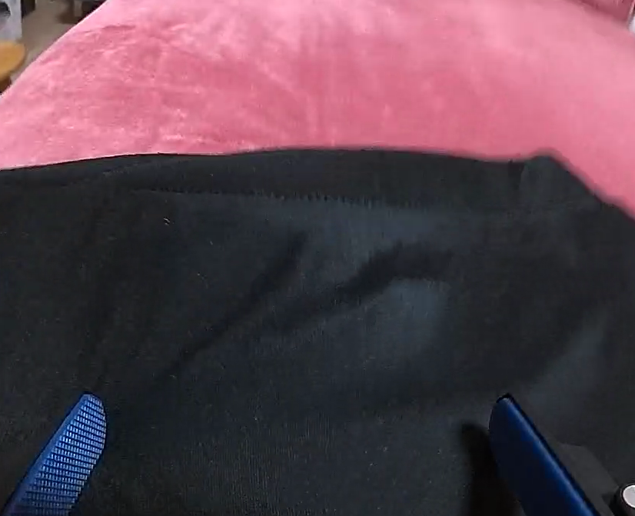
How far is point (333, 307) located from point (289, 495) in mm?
54
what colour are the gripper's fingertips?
blue
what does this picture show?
a dark piece of fabric with a stitched hem lies on a soft pink cover, with the gripper's two blue fingertips reaching in at the bottom.
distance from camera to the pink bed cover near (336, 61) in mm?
297
